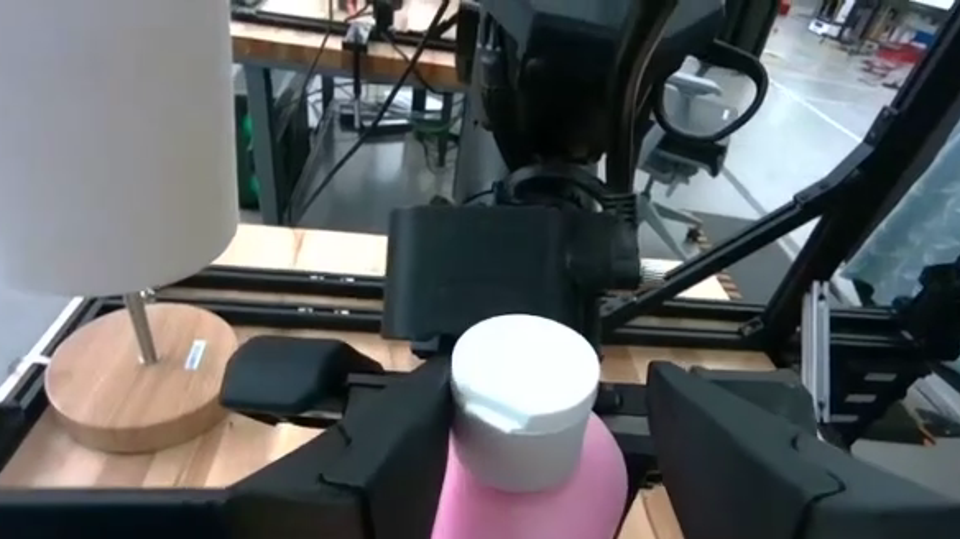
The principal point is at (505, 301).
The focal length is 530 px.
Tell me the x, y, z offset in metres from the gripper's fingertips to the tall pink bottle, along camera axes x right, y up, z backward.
(-0.005, -0.020, 0.006)

